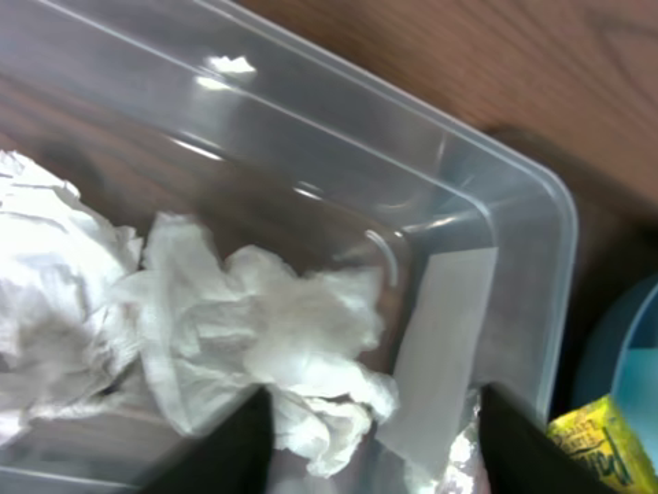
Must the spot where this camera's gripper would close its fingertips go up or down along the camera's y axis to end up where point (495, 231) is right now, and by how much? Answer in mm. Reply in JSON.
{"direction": "up", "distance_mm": 40}

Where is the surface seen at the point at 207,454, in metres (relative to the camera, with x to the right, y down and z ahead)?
(-0.017, 0.030, 0.066)

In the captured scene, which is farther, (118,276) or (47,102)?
(47,102)

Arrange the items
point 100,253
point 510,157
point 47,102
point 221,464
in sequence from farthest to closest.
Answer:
point 47,102 > point 100,253 > point 510,157 > point 221,464

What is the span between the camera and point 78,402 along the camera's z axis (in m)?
0.171

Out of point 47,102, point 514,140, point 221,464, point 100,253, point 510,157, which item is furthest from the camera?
point 514,140

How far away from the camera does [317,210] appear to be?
220 millimetres

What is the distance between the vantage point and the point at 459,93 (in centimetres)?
25.3

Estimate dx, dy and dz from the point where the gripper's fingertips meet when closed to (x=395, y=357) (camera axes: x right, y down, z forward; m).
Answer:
(0.025, 0.021, 0.123)

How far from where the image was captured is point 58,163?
191mm

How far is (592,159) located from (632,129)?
0.048 m

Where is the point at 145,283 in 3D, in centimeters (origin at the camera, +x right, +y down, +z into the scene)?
(-6.6, 1.3, 16.9)

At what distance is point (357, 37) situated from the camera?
0.782 ft

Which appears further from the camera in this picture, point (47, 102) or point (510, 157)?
point (47, 102)

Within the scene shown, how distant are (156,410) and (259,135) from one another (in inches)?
4.75

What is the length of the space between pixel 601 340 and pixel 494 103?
0.488 ft

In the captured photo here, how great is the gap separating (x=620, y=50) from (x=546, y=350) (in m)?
0.276

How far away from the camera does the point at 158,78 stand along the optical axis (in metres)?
0.169

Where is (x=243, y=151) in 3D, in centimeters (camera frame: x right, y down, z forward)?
(-3.9, -4.4, 21.1)

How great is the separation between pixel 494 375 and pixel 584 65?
246 millimetres

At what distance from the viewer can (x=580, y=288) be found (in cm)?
26.1

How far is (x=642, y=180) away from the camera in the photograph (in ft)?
0.945

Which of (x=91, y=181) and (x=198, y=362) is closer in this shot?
(x=198, y=362)

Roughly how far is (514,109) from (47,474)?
29.1 centimetres

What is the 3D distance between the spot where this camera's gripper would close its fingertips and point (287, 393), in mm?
83

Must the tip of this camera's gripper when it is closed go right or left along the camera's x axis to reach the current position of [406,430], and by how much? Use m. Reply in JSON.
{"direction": "right", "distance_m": 0.024}

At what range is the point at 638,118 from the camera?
0.963 feet
